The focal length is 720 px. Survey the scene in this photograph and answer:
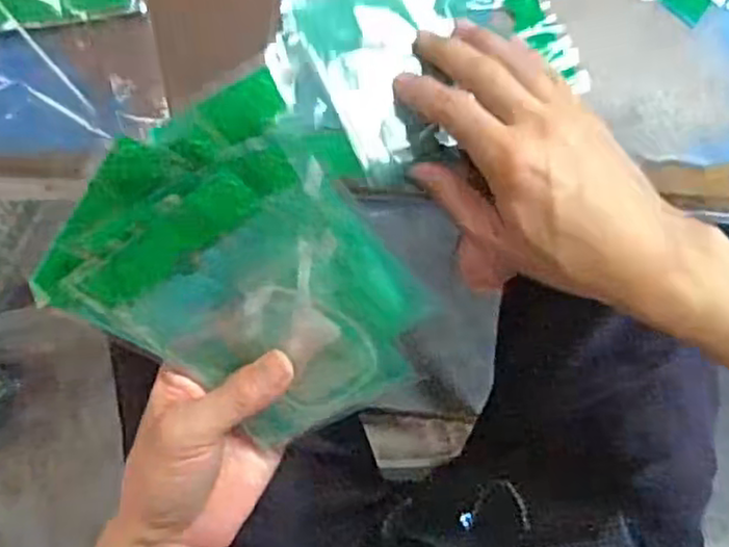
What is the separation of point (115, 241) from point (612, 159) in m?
0.23

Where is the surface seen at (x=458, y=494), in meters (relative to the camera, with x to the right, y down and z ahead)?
(0.066, 0.155, 0.501)

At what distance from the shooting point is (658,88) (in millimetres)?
404

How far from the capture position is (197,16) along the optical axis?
1.280ft

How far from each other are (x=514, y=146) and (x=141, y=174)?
0.17 meters

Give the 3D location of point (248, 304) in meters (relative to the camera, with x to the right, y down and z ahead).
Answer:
(-0.055, 0.014, 0.341)

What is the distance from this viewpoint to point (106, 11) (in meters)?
0.39

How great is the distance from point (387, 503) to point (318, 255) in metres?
0.25

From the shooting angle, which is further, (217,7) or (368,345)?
(217,7)

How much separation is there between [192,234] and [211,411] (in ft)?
0.28

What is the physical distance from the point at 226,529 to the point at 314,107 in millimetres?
227

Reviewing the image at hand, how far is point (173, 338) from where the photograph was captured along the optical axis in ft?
1.18

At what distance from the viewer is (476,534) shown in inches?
19.24

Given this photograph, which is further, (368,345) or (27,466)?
(27,466)

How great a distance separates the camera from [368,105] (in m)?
0.39

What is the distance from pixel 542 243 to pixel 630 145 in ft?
0.33

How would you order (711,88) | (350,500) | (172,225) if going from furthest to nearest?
1. (350,500)
2. (711,88)
3. (172,225)

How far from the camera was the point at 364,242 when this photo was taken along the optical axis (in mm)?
338

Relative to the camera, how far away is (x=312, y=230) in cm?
31.6

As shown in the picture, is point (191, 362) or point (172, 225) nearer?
point (172, 225)

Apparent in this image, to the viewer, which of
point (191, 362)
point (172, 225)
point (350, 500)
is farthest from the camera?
point (350, 500)

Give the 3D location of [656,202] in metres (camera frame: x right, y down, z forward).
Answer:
(0.141, -0.034, 0.342)

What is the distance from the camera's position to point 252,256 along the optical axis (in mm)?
325
